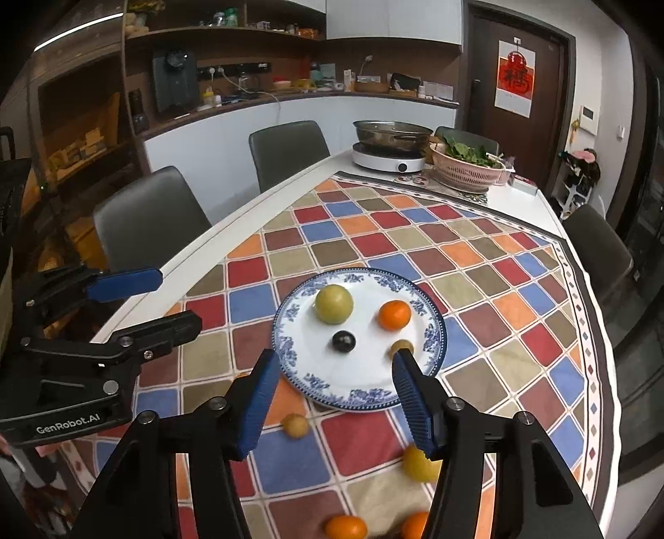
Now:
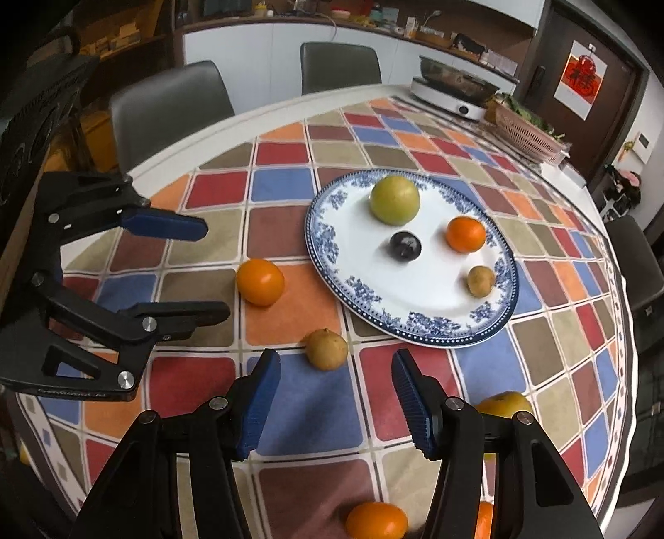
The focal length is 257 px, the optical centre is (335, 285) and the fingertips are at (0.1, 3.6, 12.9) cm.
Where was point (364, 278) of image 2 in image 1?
[316, 373]
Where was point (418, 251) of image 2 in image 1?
[353, 344]
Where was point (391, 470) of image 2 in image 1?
[354, 494]
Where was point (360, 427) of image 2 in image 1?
[327, 470]
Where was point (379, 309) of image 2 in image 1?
[328, 393]
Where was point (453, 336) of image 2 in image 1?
[385, 401]
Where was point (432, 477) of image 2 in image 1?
[388, 497]
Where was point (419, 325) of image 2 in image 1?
[357, 398]
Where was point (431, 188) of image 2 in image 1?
[367, 277]
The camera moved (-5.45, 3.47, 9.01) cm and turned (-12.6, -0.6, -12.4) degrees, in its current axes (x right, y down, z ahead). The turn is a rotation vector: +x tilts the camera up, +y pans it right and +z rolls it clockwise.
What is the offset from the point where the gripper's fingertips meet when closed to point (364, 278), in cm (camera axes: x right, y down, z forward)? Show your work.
In image 1: (316, 373)
Lens distortion: small
Without the rotation = (316, 373) rotated by (12.6, 0.6, 12.4) degrees = (308, 308)
Disparity in x = 308 − 364 = -56 px
Pixels from centre = 308 − 335 = -27 px
Depth = (focal length × move right − pixels from centre × move ahead) / disparity = (257 × (-5.45) − (-27) × 9.01) / (-56) = (-1400.65 − (-243.27)) / (-56) = -1157.38 / (-56) = 20.7 cm
Right of the camera = (x − centre x) × depth / focal length = (364 − 335) × 20.7 / 257 = 2.3 cm
Down from the camera = (y − centre y) × depth / focal length = (278 − 285) × 20.7 / 257 = -0.6 cm
From the fingertips = (right, down, depth) − fingertips = (2.3, -0.6, 20.7) − (0.1, 3.6, 12.9) = (2.2, -4.2, 7.8) cm
Between the fingers? no
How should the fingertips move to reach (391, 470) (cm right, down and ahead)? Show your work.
In image 1: (354, 494)
Lens distortion: too large to triangulate
Depth by eye ≈ 13.0 cm
Right of the camera ≈ 3.5 cm
Down from the camera ≈ 11.8 cm
From the fingertips = (right, down, depth) − fingertips = (3.5, 11.8, 13.0) − (0.1, 3.6, 12.9) = (3.4, 8.2, 0.1) cm
Between the fingers? no
